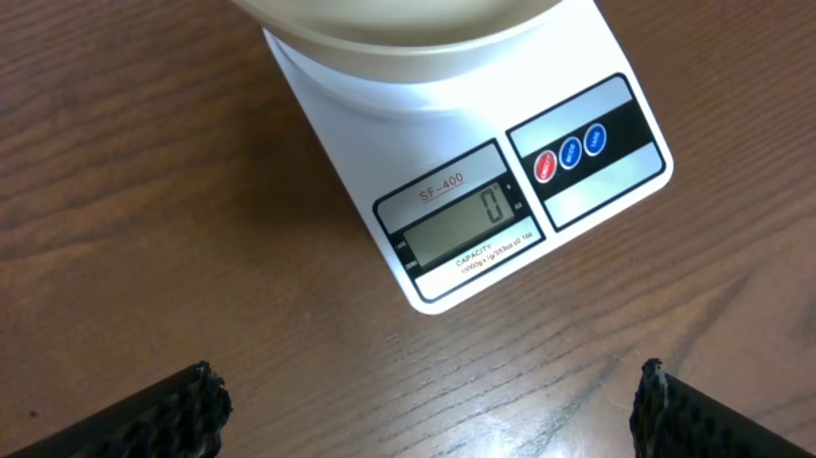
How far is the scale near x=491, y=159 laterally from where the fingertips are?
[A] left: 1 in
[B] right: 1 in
B

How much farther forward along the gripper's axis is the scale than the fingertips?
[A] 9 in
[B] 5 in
B

